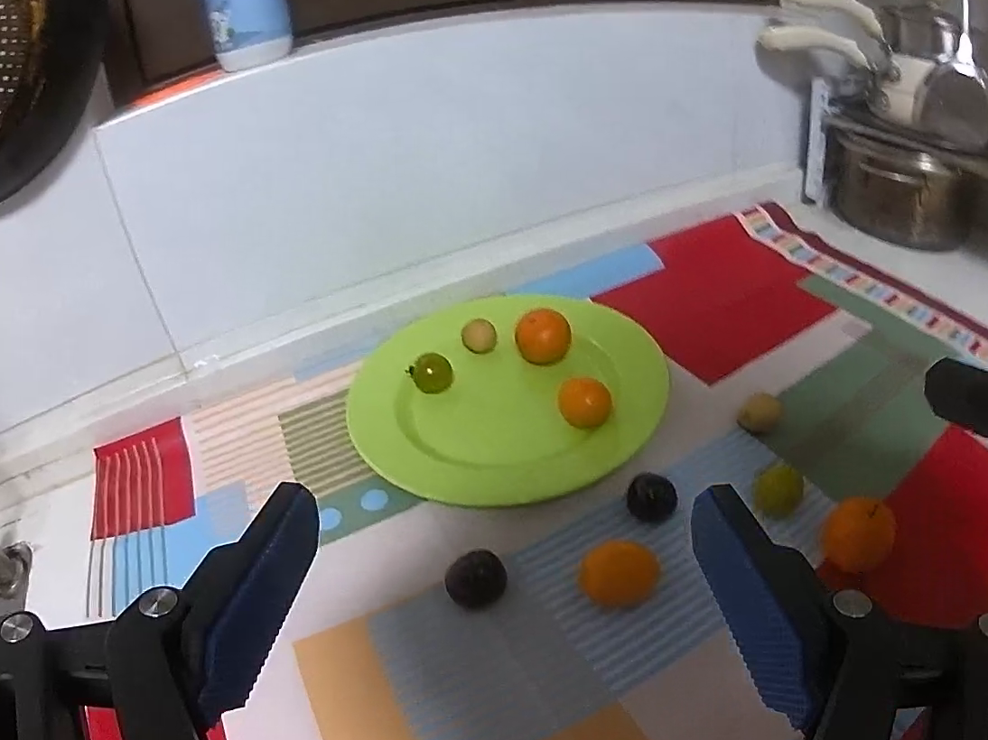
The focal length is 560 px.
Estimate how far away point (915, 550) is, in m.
0.224
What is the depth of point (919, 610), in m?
0.196
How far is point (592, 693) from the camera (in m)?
0.205
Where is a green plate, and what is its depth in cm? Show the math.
Pixel: (493, 440)
Edge pixels: (347, 410), (667, 391)
Size in the image = √((667 - 347)² + (410 - 391)²) = 321 px
Actual size ≈ 21.1 cm
Distance from the camera = focal length × actual size / size in the image = 560 × 21.1 / 321 = 36.8 cm
